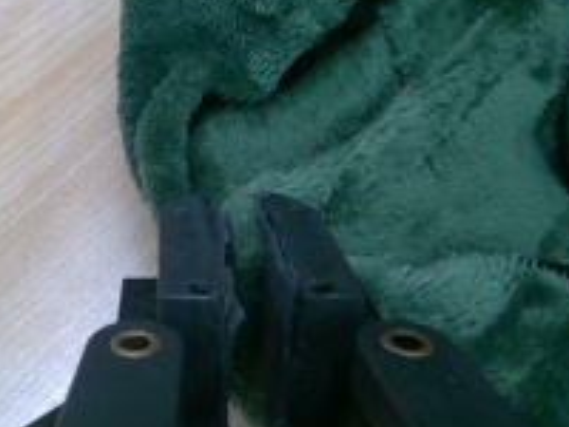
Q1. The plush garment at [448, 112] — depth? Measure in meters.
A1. roughly 0.117 m

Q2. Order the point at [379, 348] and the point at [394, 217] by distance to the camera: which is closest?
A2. the point at [379, 348]

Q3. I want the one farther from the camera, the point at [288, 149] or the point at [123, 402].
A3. the point at [288, 149]

